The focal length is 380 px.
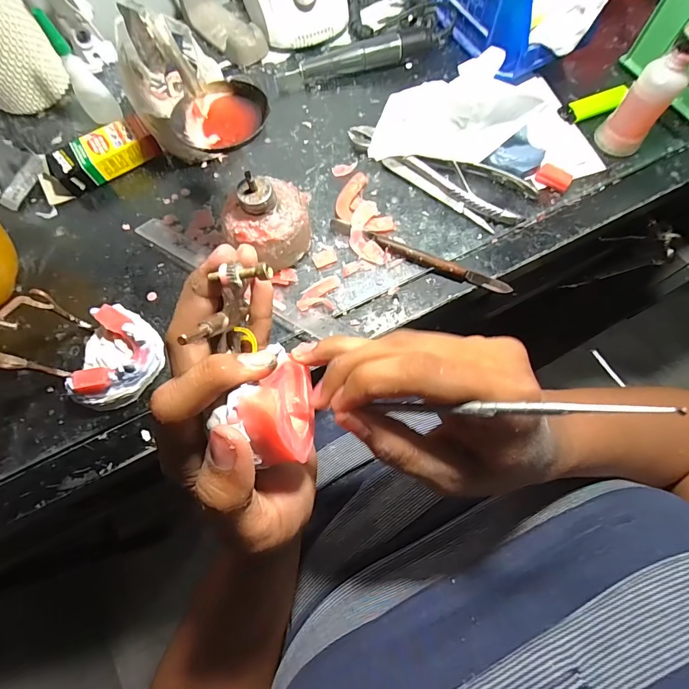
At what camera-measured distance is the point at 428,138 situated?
1.225 feet

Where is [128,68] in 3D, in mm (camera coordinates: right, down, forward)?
(-188, -240, 328)

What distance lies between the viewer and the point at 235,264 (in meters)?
0.176

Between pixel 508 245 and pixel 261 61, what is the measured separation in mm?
359

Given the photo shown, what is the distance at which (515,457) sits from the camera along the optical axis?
17.5 cm

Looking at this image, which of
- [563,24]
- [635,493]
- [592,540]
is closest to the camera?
[592,540]

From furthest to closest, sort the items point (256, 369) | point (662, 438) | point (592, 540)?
point (662, 438)
point (592, 540)
point (256, 369)

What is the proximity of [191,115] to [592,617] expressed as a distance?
395 millimetres

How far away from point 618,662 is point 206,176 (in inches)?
18.32

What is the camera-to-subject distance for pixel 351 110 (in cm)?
41.4

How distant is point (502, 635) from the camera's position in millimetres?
189

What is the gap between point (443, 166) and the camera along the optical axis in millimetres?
378

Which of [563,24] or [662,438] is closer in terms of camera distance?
[662,438]

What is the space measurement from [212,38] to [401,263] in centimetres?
36.7

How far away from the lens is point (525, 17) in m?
0.354

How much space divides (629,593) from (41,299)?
41.7 centimetres

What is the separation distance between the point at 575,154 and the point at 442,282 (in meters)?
0.205

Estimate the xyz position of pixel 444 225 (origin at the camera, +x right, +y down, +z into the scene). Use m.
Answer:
(0.096, -0.114, 0.362)

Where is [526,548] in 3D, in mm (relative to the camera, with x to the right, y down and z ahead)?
(108, 120, 223)

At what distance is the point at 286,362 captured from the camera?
0.687ft

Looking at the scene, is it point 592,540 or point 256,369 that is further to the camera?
point 592,540

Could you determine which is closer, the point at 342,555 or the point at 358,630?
the point at 358,630

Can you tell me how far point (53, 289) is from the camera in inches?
13.83
